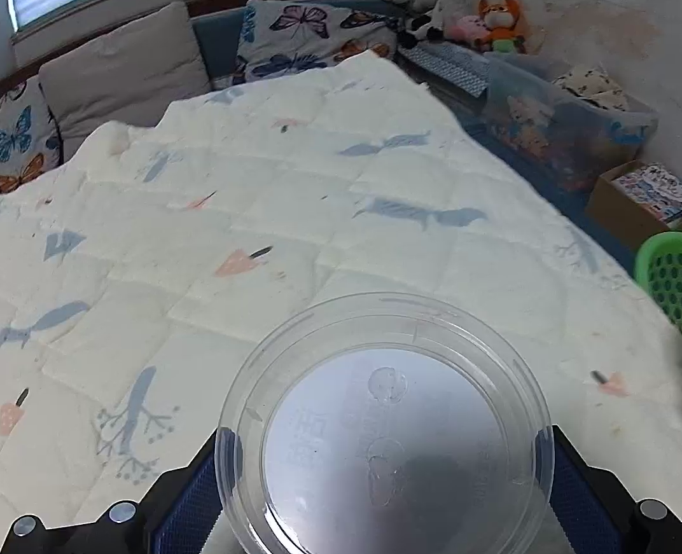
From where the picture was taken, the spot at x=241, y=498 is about 9.7 centimeters away.
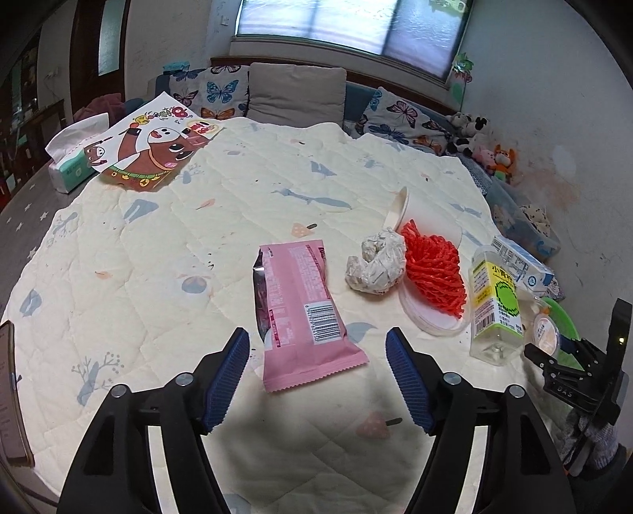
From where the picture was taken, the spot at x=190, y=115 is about 38.6 centimeters away.
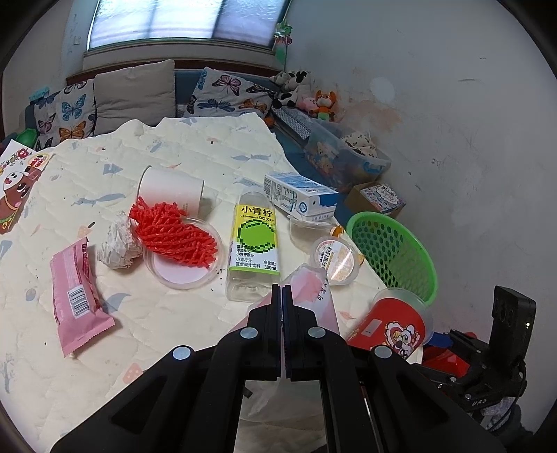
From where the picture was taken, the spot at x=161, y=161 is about 35.0 centimeters away.
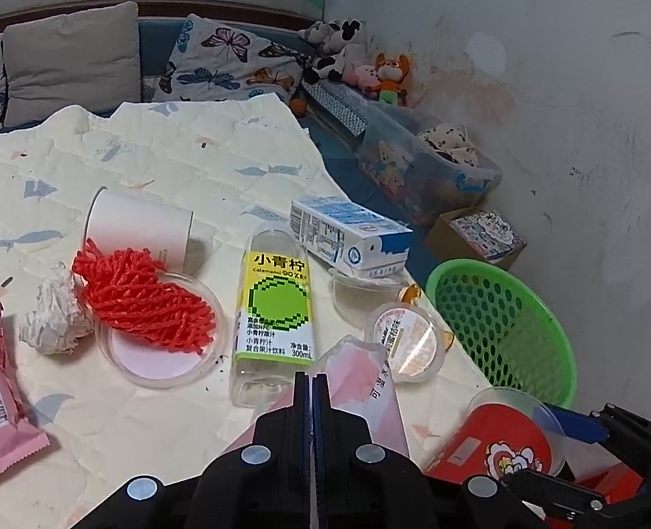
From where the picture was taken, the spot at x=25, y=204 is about 28.8 centimeters away.
